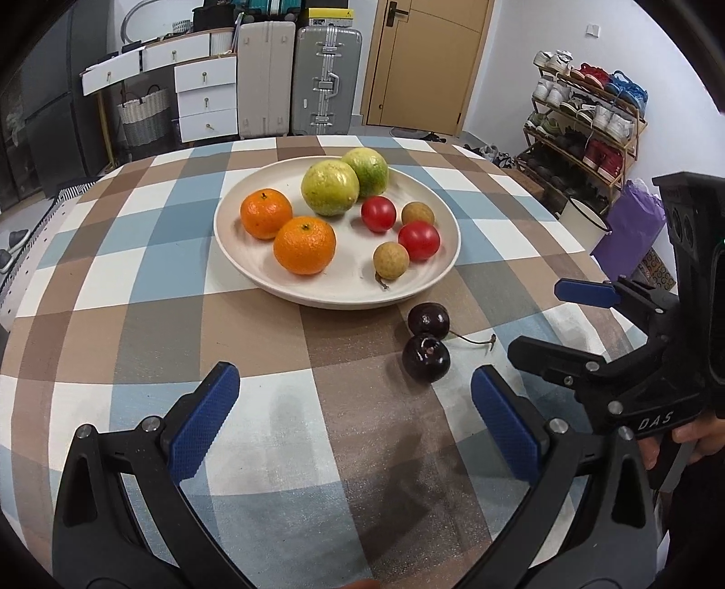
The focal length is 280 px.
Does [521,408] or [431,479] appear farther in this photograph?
[431,479]

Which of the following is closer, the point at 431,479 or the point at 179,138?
the point at 431,479

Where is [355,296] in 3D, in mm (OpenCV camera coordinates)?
(0, 9, 208)

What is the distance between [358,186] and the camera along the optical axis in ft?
0.80

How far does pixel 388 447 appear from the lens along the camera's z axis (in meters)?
0.14

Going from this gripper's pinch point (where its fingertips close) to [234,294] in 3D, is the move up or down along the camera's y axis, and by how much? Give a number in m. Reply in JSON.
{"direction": "up", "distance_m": 0.027}

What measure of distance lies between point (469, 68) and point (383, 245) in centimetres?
263.8

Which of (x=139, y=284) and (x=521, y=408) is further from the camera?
(x=139, y=284)

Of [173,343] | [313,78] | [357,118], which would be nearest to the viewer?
[173,343]

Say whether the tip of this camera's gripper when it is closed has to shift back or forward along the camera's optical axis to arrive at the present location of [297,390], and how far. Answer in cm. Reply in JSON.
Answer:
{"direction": "forward", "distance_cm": 2.7}

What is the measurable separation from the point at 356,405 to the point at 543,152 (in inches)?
80.37

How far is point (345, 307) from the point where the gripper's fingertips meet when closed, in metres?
0.05

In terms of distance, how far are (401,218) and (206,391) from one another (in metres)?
0.23

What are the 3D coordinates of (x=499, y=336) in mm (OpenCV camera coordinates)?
(118, 42, 203)

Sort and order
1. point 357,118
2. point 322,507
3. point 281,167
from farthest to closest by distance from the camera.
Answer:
point 357,118 → point 281,167 → point 322,507

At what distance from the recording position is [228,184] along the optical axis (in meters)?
0.30

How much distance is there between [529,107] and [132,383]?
2.45 m

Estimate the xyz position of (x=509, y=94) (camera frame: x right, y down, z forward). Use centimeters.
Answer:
(126.9, -155.8, 161.8)

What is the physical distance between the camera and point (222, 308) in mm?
189

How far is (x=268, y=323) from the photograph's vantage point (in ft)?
0.61

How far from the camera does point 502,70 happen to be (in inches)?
62.73

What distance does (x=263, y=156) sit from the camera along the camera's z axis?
0.37m

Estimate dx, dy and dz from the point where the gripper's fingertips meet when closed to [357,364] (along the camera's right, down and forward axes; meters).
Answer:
(0.002, 0.017, 0.045)

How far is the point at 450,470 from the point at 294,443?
93 millimetres

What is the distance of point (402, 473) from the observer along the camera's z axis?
0.13 metres

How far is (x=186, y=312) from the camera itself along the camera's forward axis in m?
0.18

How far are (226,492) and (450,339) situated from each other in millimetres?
181
